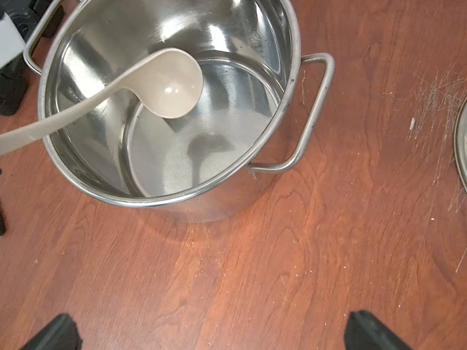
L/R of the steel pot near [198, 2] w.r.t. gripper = left
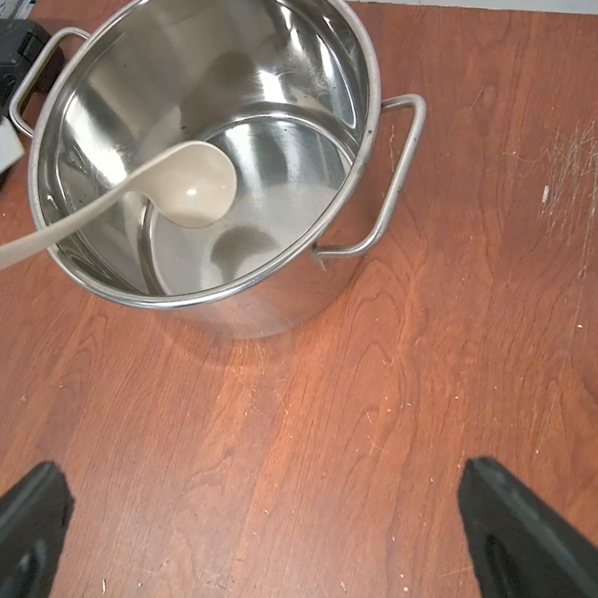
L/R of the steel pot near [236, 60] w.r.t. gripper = left
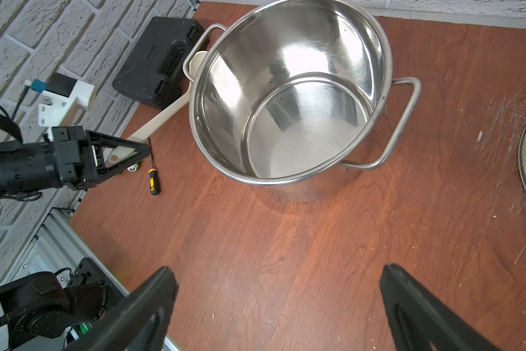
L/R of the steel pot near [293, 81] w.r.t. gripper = right
